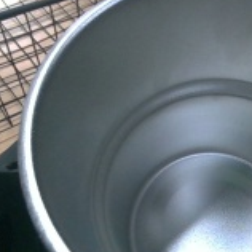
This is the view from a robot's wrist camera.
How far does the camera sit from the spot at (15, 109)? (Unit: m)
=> 0.257 m
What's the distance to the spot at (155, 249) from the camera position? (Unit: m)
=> 0.110 m
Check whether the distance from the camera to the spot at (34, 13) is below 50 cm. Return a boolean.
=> true
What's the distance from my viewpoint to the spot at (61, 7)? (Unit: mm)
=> 331 mm
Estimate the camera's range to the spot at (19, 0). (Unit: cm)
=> 34.1 cm
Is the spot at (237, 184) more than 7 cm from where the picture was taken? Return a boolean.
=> true
